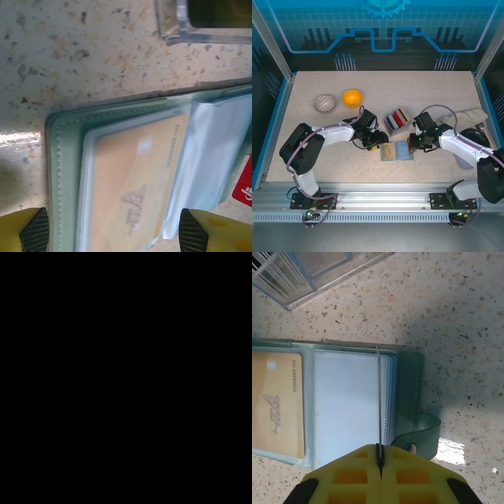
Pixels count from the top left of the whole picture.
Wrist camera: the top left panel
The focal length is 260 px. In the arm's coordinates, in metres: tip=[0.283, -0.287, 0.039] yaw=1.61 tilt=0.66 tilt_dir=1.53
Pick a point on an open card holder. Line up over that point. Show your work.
Open card holder: at (211, 146)
Spot straight below the gripper: (84, 190)
Gap right in the picture ≈ 0.090 m
Gap up in the picture ≈ -0.016 m (as if seen from straight overhead; perspective puts the point's pixel above the landing spot)
Picture right, in the arm's axes = (cos(yaw), sin(yaw)) = (cos(1.61), sin(1.61)) = (-0.039, 0.999)
Picture up, in the arm's axes = (-sin(yaw), cos(yaw)) = (-0.999, -0.039)
Move = gap right × picture right + gap up × picture up = 0.090 × (-0.039, 0.999) + (-0.016) × (-0.999, -0.039) = (0.012, 0.091) m
Target = tip + move = (0.283, -0.287) + (0.012, 0.091) = (0.295, -0.196) m
Length of the move = √(0.012² + 0.091²) = 0.092 m
Lined up already (within 0.02 m)? 0.092 ≥ 0.02, so no
